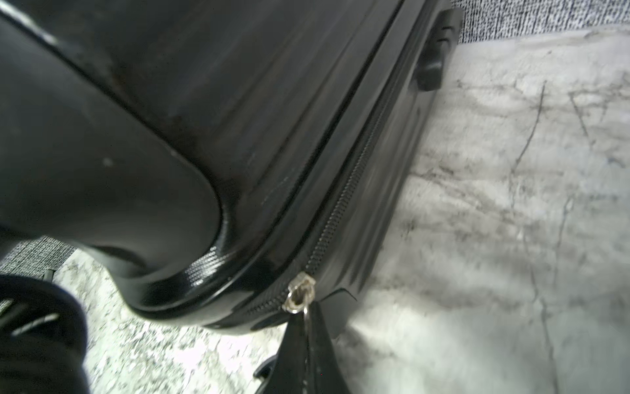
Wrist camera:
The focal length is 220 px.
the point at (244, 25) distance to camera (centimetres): 6
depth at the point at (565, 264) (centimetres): 14
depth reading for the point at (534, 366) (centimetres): 12
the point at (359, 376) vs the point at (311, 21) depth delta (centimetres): 8
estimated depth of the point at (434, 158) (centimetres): 22
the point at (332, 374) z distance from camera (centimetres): 6
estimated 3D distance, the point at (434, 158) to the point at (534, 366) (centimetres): 15
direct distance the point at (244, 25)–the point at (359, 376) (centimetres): 20
